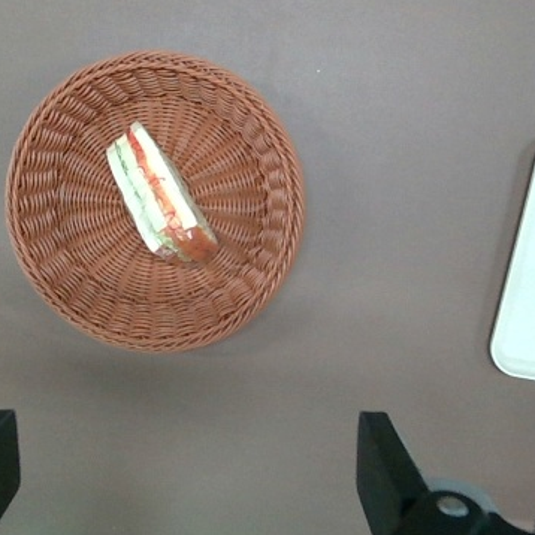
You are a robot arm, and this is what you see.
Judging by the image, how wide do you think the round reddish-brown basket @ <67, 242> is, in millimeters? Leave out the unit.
290
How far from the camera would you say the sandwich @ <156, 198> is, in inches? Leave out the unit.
20.1
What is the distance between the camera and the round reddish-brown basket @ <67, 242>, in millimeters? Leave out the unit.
612
